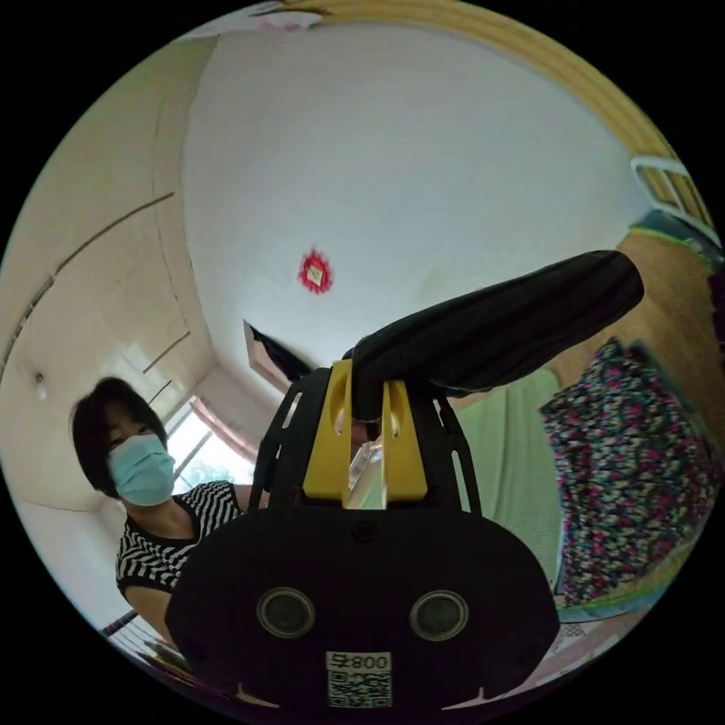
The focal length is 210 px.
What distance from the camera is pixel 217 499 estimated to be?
18.40 inches
